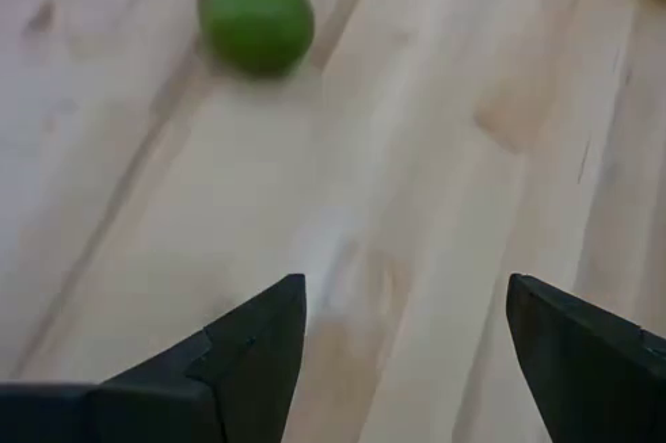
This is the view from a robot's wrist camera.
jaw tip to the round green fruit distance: 6 inches.
